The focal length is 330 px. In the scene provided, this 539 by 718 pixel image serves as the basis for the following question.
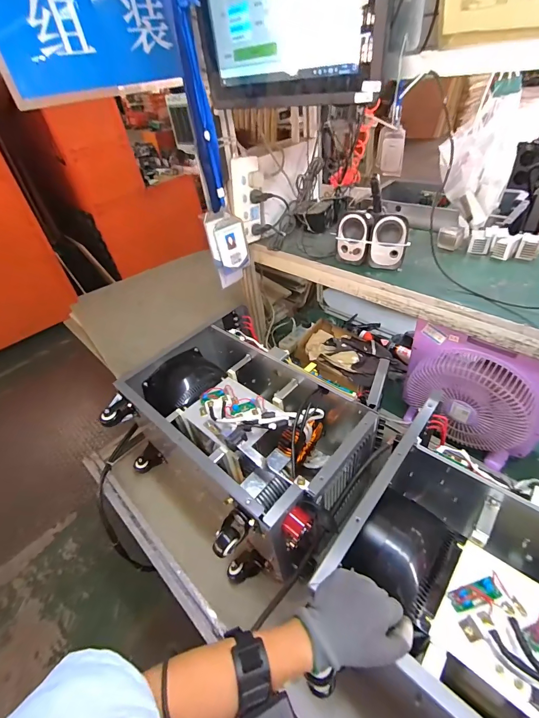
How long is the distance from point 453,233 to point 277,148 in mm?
523

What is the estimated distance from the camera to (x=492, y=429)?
73.2 cm

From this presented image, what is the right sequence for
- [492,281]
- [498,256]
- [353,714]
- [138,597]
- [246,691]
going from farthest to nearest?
[138,597], [498,256], [492,281], [353,714], [246,691]

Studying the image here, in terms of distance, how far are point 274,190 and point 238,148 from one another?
139 millimetres

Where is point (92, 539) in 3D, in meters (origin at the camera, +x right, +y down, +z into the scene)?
(-0.820, 0.840, 1.547)

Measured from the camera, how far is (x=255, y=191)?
0.88m

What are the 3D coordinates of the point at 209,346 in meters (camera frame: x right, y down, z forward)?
(-0.176, -0.037, 0.983)

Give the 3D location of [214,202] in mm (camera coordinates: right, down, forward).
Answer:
(-117, -333, 707)

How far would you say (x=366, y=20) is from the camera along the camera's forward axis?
16.59 inches

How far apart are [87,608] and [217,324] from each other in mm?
1308

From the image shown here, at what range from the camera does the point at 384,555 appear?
500 mm

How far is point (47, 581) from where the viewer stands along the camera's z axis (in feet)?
4.72

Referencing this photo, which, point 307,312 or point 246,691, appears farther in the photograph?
point 307,312

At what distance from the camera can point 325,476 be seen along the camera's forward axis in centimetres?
55.3

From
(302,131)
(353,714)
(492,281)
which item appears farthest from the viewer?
(302,131)

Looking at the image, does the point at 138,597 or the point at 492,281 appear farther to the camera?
the point at 138,597

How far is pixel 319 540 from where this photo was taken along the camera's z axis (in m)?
0.62

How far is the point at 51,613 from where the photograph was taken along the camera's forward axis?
1.40 metres

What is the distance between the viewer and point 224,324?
3.166 feet

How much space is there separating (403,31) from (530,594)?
79.1 cm

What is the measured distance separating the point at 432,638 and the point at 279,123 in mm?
1163

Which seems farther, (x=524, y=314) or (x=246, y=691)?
(x=524, y=314)

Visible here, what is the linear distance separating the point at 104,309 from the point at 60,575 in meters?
1.18
